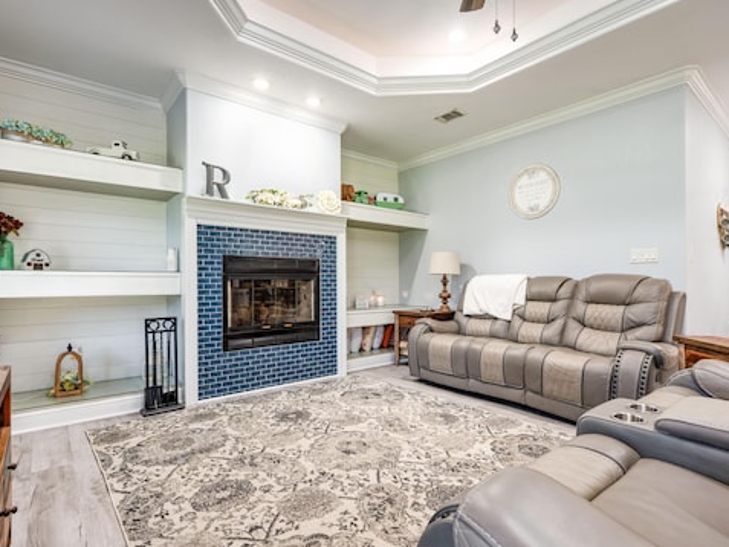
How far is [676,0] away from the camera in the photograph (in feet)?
7.81

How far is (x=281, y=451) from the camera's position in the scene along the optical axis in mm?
2362

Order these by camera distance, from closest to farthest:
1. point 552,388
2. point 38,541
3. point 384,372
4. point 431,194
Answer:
point 38,541 → point 552,388 → point 384,372 → point 431,194

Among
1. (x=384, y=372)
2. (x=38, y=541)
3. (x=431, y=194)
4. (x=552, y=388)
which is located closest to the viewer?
(x=38, y=541)

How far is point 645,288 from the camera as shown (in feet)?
9.83

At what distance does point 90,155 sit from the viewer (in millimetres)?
3153

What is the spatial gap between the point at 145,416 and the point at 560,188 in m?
4.23

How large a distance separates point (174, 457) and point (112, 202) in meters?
2.46

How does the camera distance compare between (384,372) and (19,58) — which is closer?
(19,58)

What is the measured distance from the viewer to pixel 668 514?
869 mm

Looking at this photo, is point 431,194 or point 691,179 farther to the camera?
point 431,194

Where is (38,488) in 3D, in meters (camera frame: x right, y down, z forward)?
(-1.63, 1.09, 2.03)

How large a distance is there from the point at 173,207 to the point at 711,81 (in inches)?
191

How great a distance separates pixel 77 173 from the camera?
309 centimetres

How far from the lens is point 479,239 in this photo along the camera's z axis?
15.4 feet

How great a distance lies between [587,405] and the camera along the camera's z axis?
258 centimetres

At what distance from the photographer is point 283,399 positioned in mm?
3421

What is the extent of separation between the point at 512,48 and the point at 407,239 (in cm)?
290

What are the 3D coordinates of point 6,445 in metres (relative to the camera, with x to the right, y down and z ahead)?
(-1.26, 0.61, 1.44)

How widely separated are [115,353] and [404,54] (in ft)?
12.4

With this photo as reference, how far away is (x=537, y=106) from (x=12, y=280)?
4.57m

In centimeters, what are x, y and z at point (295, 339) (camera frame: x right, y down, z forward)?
(-68, 67, 395)

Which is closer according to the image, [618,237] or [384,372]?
[618,237]
